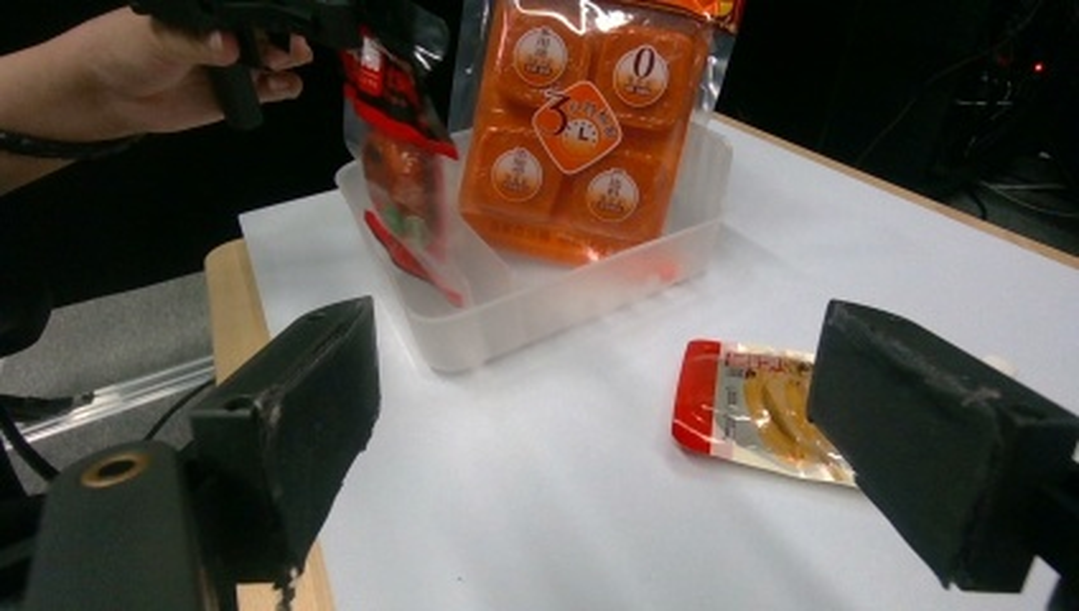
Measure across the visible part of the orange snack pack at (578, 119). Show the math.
Real span ≈ 14.4 cm
Edges: (477, 103), (683, 137)
Apparent span = √((683 − 477)² + (137 − 103)²) = 209 px
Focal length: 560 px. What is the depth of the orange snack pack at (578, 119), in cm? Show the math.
Depth = focal length × real span / apparent span = 560 × 14.4 / 209 = 38.6 cm
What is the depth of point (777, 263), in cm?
40.4
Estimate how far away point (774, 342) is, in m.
0.340
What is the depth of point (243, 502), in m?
0.062
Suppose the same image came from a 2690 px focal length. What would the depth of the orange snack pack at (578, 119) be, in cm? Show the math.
Depth = focal length × real span / apparent span = 2690 × 14.4 / 209 = 185.3 cm
